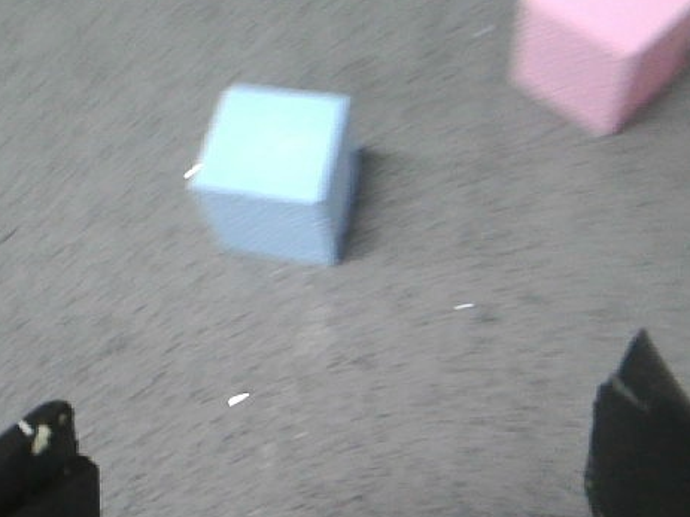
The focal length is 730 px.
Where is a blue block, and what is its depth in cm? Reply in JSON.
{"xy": [274, 182], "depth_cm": 31.8}
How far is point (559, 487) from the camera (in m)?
0.300
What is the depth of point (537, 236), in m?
0.357
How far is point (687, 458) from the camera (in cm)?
8.9
